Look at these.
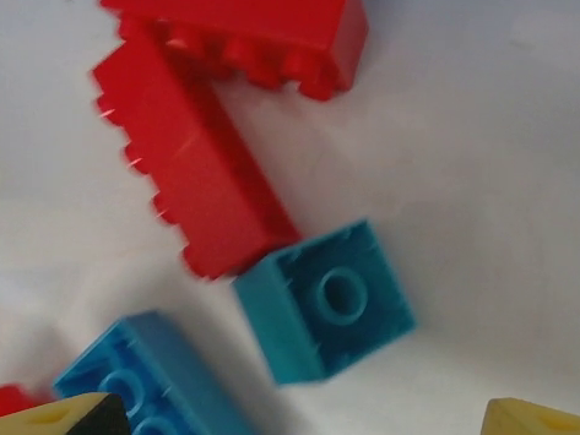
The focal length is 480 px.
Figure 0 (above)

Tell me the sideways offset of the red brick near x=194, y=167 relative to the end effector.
Left: 2.6 centimeters.

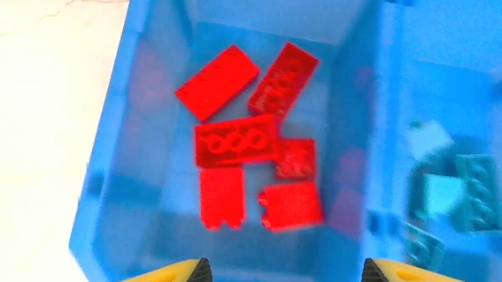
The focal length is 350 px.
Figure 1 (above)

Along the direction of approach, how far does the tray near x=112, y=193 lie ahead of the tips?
Around 8.2 centimeters.

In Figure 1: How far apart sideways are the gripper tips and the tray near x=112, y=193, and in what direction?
Left: 8.9 centimeters.

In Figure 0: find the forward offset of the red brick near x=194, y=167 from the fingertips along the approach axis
Around 4.3 centimeters.

